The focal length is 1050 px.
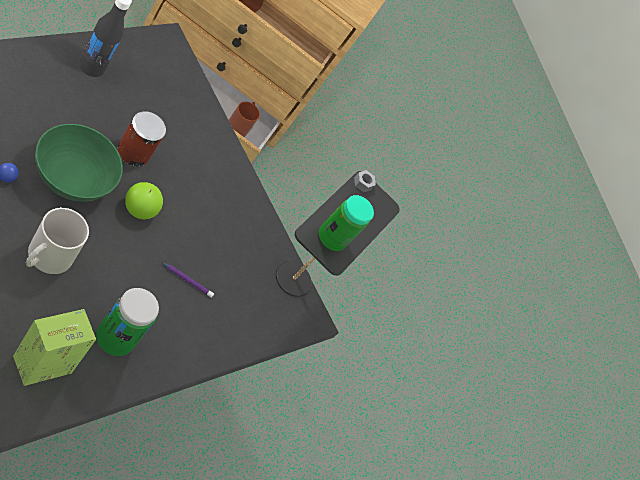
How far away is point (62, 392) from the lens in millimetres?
1942

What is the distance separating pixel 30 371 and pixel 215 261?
0.516 m

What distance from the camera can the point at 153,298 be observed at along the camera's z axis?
1957mm

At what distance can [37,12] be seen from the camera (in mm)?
3159

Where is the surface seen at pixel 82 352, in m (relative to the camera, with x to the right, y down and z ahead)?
(-0.428, 0.203, 1.886)

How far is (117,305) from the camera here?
6.350ft

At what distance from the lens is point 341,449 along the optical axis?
289.6 centimetres

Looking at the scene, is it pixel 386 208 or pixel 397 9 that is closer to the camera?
pixel 386 208

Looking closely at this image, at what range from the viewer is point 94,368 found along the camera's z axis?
199.6 centimetres

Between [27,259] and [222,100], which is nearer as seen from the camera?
[27,259]

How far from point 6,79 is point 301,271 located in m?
0.754

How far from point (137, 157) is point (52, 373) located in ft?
1.780

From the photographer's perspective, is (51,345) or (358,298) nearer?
(51,345)

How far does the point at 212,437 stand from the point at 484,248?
1282 millimetres

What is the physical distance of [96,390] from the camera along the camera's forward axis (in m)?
1.976

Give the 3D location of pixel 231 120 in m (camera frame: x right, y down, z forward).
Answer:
(-0.273, -0.369, 3.228)

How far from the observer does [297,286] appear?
2.314m
